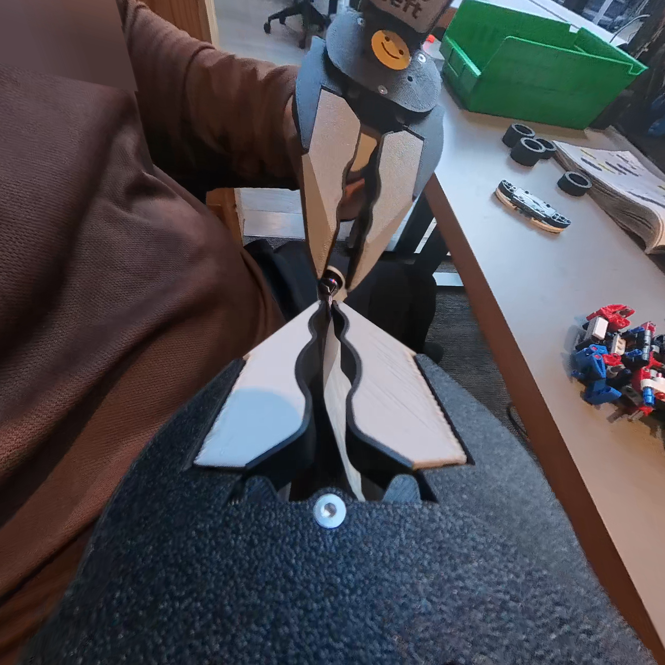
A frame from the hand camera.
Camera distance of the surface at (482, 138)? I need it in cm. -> Around 47.2 cm.
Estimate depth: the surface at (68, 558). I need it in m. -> Around 0.111 m.
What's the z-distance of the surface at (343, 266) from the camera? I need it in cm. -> Around 17.2 cm.
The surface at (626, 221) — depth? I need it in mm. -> Around 392 mm.
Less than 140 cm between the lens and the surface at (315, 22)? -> No.
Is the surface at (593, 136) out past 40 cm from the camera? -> Yes.
